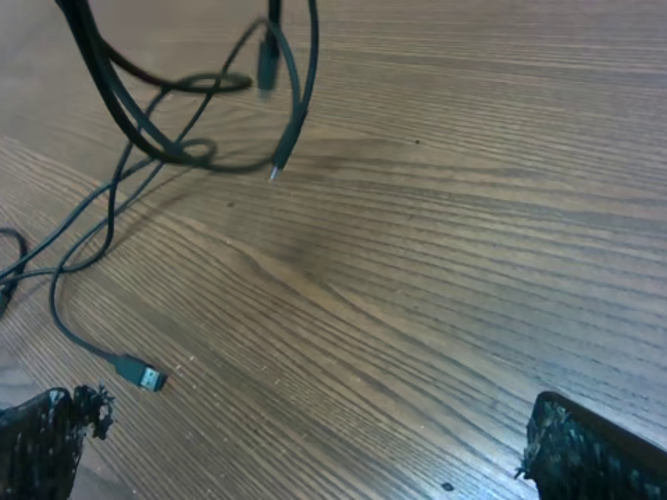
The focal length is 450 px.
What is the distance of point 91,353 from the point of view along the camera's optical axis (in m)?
0.317

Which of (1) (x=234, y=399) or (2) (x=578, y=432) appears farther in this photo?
(1) (x=234, y=399)

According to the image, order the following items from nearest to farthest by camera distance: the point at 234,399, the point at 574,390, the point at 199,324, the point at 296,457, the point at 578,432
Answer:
the point at 578,432, the point at 574,390, the point at 296,457, the point at 234,399, the point at 199,324

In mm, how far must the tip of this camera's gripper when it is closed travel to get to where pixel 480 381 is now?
156

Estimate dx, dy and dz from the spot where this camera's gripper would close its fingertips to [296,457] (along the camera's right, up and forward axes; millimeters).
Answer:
(-15, -74, 140)

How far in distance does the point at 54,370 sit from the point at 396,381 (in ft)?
0.825

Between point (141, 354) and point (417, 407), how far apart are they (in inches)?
7.44

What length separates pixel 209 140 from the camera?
0.409 m

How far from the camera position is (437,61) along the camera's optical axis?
1.198 feet

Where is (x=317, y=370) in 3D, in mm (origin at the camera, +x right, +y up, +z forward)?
(-9, -68, 256)

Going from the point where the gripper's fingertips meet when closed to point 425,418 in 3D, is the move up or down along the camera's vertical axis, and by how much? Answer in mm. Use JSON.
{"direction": "down", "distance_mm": 49}

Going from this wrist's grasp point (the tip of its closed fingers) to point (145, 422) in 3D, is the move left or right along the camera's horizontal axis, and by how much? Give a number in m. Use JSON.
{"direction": "left", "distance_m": 0.112}

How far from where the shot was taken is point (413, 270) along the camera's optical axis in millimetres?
272

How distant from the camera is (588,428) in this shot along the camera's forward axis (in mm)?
78

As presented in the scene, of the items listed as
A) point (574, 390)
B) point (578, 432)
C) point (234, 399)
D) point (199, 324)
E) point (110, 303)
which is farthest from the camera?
point (110, 303)

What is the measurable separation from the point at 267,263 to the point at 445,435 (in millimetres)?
157

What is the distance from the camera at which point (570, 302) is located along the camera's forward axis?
0.234 meters

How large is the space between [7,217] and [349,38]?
39.5 cm

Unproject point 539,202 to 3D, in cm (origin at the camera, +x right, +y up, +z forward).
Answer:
(12.1, 2.8, 27.0)

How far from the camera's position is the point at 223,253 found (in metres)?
0.328

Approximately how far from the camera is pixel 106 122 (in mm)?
491

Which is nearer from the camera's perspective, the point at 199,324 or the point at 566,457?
the point at 566,457

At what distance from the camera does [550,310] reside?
0.234m

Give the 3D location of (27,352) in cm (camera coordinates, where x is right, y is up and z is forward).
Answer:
(-23.9, -8.0, 33.8)

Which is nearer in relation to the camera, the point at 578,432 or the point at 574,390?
the point at 578,432

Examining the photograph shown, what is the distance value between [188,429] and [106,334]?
111 millimetres

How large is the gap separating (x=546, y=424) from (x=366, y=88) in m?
0.332
